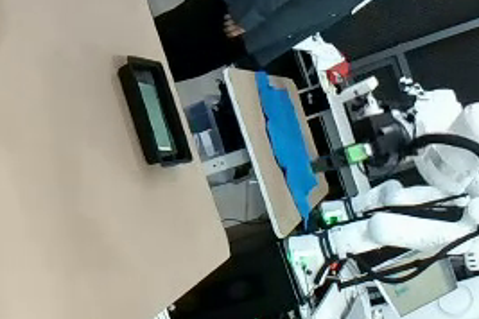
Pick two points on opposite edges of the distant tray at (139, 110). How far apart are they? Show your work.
Physical size ≈ 18.9 cm
Edges: (137, 58), (171, 164)
Size in the image = √((171 - 137)² + (164 - 58)²) = 111 px
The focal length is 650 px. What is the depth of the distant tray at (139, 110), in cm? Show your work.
Depth = focal length × physical size / size in the image = 650 × 18.9 / 111 = 110.7 cm
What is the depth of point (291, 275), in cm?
212.5
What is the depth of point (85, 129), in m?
0.860
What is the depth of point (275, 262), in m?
2.127
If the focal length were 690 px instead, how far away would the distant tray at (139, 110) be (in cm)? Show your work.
Depth = focal length × physical size / size in the image = 690 × 18.9 / 111 = 117.5 cm
